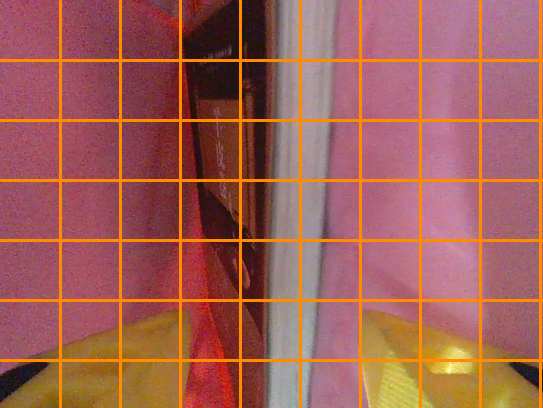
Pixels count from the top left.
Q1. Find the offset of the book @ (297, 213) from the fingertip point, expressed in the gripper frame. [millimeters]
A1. Right: 7 millimeters, then up: 23 millimeters, then forward: 25 millimeters.

